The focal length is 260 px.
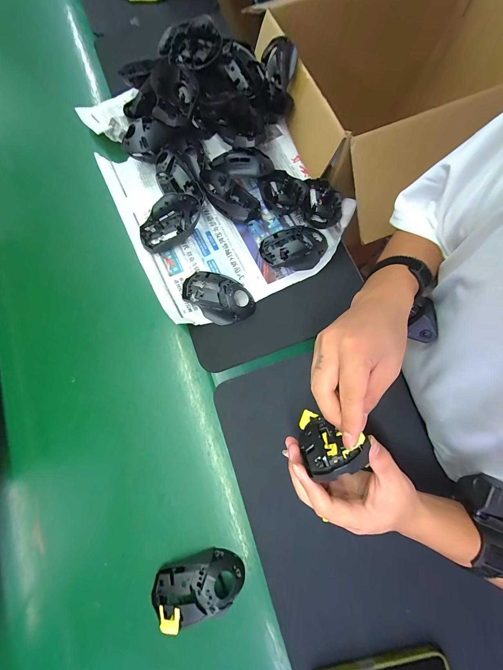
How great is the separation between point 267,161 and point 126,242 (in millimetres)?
284

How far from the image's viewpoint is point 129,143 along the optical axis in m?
0.437

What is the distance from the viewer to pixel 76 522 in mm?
372

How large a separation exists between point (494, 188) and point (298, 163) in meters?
0.343

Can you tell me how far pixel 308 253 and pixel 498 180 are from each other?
23.6cm

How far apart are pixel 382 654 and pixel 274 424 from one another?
297 millimetres

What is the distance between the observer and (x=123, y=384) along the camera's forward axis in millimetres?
423

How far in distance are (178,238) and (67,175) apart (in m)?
0.294

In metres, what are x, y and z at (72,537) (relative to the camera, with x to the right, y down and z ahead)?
(-0.252, 0.285, 0.372)

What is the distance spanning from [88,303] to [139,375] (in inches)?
5.92

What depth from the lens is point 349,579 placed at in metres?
0.350

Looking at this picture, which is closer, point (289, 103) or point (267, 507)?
point (267, 507)

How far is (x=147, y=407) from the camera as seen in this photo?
16.78 inches

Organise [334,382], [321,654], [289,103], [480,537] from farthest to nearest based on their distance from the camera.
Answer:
[289,103], [321,654], [480,537], [334,382]

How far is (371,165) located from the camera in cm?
52.9

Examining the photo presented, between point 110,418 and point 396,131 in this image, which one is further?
point 396,131

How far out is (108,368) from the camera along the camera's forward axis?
42.2 cm

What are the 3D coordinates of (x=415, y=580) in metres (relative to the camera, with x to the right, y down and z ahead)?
(0.215, 0.323, 0.347)

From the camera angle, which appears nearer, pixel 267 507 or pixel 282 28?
pixel 267 507

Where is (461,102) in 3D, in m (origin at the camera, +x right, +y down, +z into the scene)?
(0.375, -0.416, 0.472)

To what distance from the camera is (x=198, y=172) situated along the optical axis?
0.445 meters

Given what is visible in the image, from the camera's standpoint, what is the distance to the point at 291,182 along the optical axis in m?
0.469

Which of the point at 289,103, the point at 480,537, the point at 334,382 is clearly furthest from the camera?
the point at 289,103
